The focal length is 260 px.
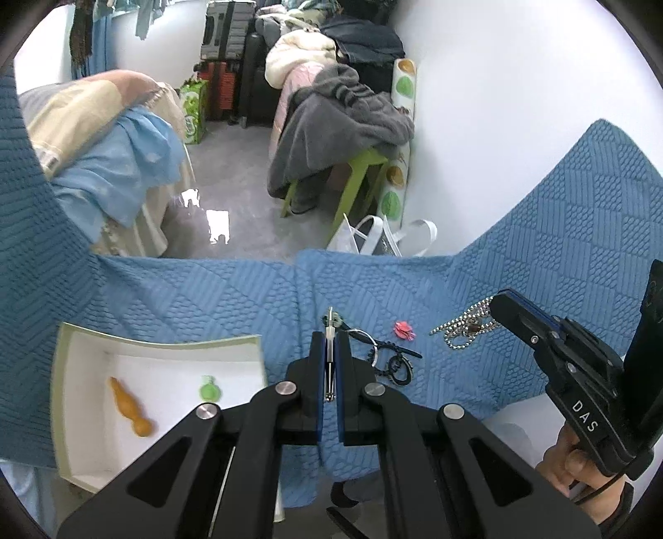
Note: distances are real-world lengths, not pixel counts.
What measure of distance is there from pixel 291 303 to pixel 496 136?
636mm

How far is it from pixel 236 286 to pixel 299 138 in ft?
1.848

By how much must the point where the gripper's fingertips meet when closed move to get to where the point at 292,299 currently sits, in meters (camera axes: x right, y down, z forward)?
(-0.052, 0.003, 0.235)

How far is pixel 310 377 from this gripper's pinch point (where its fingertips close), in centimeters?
4.7

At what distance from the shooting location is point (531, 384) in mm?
315

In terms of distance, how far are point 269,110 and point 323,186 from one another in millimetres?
695

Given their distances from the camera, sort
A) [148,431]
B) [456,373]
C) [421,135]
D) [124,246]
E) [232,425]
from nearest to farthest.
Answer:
[232,425] < [148,431] < [456,373] < [124,246] < [421,135]

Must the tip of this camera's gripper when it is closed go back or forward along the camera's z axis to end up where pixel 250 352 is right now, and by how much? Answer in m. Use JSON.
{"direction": "forward", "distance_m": 0.122}

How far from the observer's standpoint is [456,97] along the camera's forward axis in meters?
0.588

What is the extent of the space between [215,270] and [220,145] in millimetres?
1162

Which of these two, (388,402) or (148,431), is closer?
(388,402)

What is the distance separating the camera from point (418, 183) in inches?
32.43

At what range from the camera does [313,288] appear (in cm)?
38.4

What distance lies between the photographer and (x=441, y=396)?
355 mm

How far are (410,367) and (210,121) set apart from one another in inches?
66.97

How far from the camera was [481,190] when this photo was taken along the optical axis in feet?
1.829

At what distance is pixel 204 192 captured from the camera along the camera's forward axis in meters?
0.981

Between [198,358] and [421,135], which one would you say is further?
[421,135]

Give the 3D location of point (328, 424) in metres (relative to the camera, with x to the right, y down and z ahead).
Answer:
(0.000, 0.194, 0.286)

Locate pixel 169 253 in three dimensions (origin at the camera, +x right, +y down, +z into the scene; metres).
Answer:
(-0.566, -0.069, 0.779)

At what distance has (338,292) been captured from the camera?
40.3 cm

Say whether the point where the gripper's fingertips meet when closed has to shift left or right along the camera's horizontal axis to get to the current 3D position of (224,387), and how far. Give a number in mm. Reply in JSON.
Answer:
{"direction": "left", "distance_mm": 129}

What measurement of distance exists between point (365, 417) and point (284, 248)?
0.894 m

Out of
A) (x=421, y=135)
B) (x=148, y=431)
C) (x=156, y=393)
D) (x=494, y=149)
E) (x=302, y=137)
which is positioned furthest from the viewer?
(x=421, y=135)

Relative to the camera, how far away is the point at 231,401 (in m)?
0.270

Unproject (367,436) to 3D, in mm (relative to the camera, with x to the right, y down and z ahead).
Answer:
(12, 49, 65)

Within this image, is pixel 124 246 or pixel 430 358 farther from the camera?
pixel 124 246
